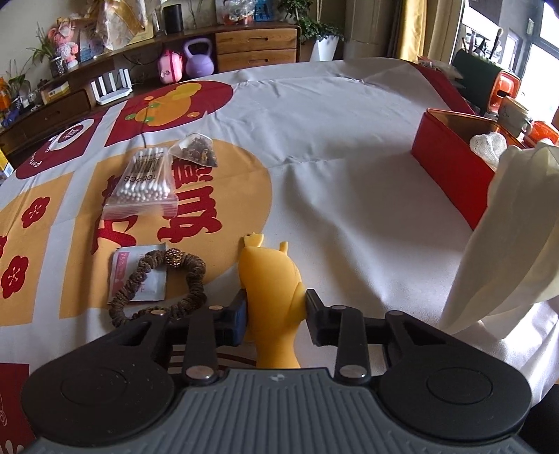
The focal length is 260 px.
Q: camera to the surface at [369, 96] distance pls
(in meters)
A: 0.401m.
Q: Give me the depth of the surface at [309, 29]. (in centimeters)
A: Approximately 122.3cm.
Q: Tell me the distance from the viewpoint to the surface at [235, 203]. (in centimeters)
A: It's about 22.5cm away.
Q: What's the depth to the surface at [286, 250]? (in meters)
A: Around 0.181m.
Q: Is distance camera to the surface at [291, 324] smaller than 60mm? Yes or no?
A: No
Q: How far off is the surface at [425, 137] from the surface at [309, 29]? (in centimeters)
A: Around 147.7cm.
